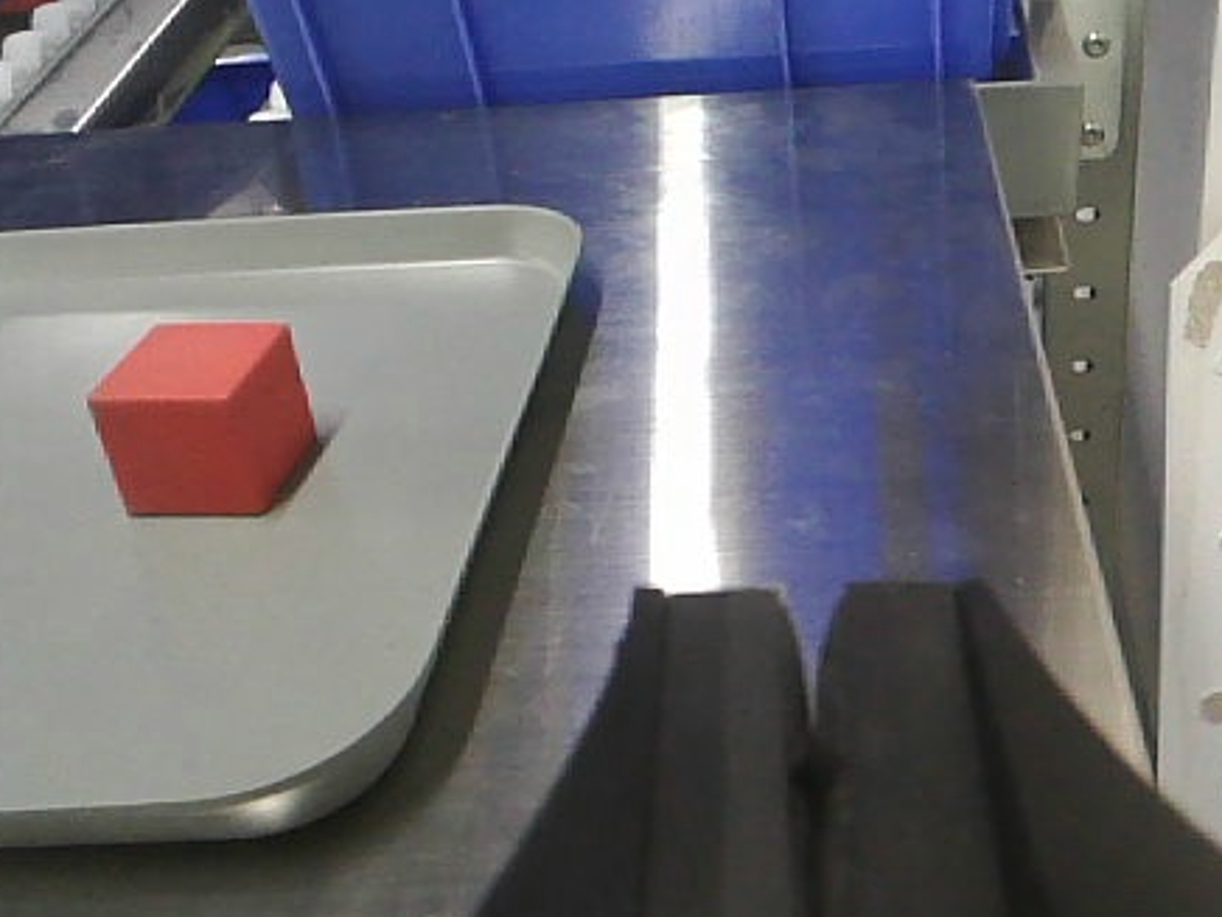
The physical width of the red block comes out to 5.3 centimetres.
